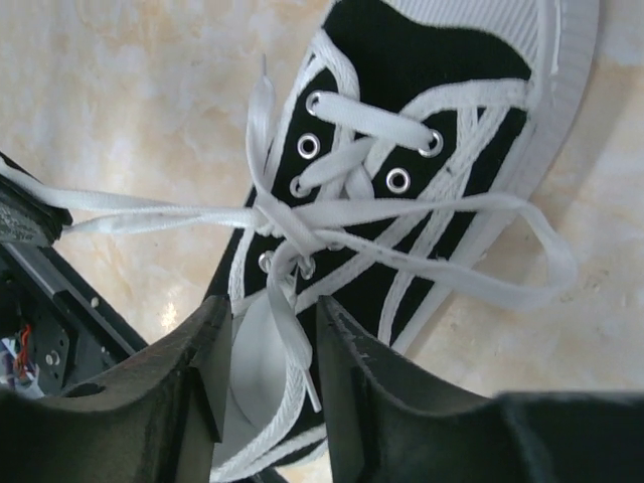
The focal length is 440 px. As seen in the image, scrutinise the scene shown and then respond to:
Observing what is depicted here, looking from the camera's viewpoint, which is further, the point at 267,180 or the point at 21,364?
the point at 21,364

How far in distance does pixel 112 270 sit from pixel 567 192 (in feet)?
0.996

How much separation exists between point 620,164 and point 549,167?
2.1 cm

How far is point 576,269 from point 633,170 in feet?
0.125

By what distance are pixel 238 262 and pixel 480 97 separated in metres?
0.096

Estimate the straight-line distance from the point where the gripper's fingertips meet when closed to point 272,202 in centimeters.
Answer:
3.5

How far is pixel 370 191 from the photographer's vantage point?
0.507 feet

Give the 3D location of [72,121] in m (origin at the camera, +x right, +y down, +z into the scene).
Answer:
(-0.196, -0.095, 0.324)

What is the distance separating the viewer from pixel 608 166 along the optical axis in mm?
159

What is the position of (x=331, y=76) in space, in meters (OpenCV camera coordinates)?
(0.003, -0.058, 0.154)

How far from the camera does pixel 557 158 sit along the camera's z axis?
0.544 ft

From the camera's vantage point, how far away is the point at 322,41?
157mm

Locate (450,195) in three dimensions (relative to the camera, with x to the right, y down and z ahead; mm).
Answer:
(41, -15, 145)

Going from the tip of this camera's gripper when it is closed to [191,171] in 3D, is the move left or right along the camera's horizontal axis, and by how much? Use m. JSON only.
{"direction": "left", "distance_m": 0.064}

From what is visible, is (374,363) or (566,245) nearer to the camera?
(374,363)

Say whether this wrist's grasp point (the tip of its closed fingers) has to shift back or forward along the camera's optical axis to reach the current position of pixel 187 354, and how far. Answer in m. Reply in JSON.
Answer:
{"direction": "back", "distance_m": 0.059}

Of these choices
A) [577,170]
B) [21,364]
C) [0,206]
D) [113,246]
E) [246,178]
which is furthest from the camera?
[21,364]

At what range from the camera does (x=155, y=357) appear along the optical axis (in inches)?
3.43

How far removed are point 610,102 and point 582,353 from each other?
0.299 ft

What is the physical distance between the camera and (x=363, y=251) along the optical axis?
0.148 metres

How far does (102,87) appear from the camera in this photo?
0.980ft

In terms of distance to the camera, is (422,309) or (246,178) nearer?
(422,309)

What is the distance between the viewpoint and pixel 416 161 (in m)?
0.147

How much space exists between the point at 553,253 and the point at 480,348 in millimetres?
50

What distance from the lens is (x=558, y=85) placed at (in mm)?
136

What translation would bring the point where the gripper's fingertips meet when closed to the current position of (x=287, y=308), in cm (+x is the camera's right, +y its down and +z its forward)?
(0.5, 0.2, 0.6)

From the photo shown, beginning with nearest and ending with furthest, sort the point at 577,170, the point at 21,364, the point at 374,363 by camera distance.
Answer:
the point at 374,363, the point at 577,170, the point at 21,364
